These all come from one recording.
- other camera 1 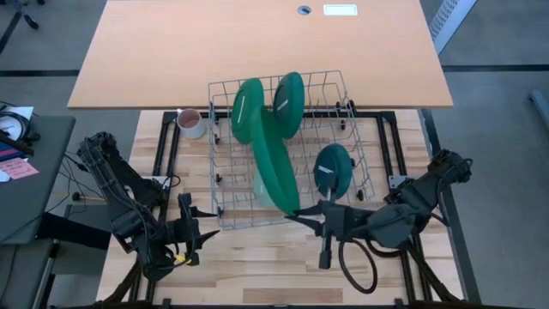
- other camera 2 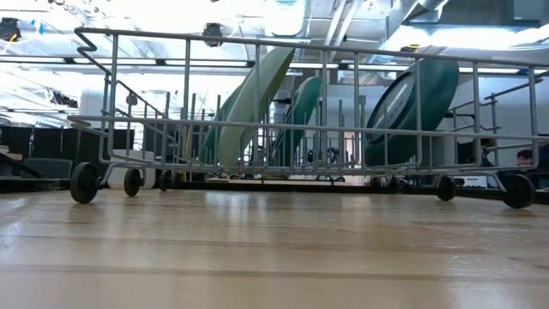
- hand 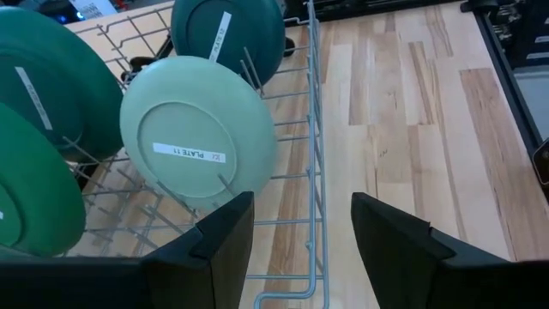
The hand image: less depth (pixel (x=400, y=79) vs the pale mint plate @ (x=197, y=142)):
The pale mint plate @ (x=197, y=142).
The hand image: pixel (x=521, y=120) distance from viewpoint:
15 in.
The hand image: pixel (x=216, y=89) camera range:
11 in.
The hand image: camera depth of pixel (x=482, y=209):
13 in.
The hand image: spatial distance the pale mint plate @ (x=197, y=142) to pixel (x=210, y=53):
9 in.
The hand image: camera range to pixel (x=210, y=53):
18 in.
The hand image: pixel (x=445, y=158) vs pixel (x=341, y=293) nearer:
Pixel (x=341, y=293).
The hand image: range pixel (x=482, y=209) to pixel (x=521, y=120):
6 in.
